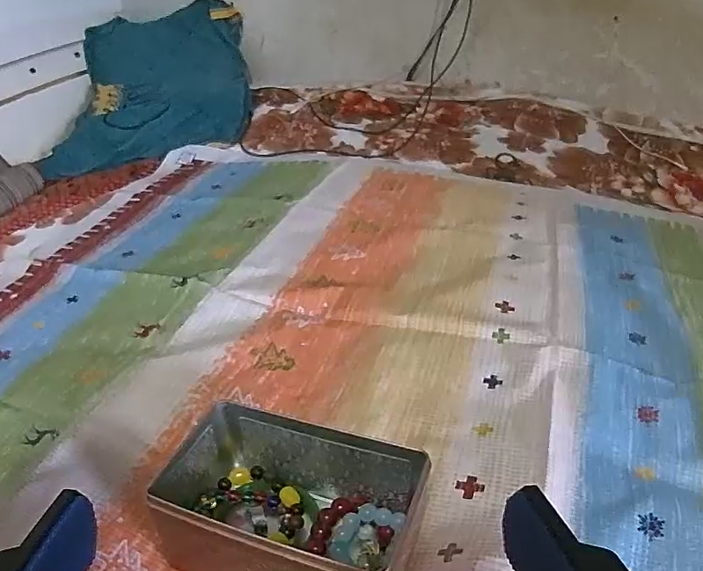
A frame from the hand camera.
Measured from the camera, the spot at pixel (584, 355) is forty-five centimetres away.
The spot at pixel (78, 87) appears at a camera distance of one hundred fifteen centimetres.
The estimated depth of the spot at pixel (113, 241) from the camera is sixty-nine centimetres.
The distance between the camera and the spot at pixel (293, 164) comes out to eighty-eight centimetres.
Going straight from the spot at pixel (78, 87) to the spot at pixel (584, 355) covers one hundred twenty-four centimetres.
The spot at pixel (303, 477) lies at roughly thirty-three centimetres from the camera.
